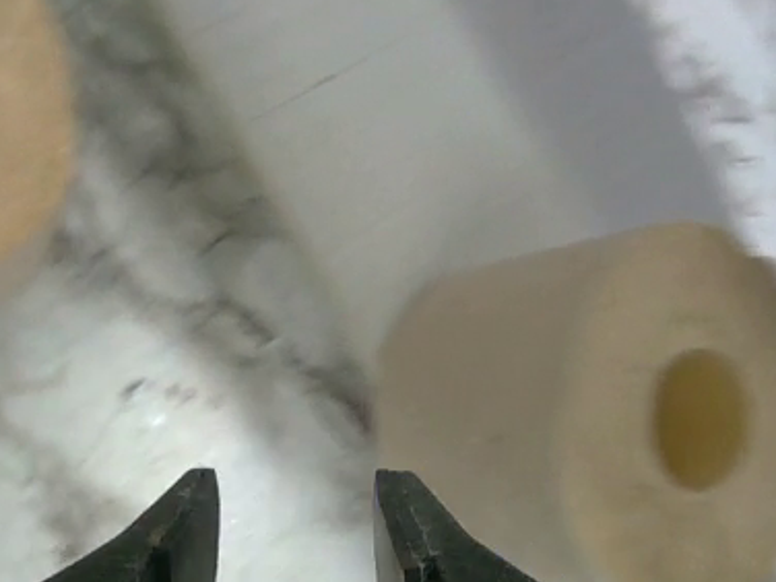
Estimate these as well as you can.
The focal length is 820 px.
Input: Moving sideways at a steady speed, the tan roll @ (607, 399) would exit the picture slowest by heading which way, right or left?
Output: left
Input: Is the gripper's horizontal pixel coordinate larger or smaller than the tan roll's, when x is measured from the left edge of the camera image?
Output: smaller
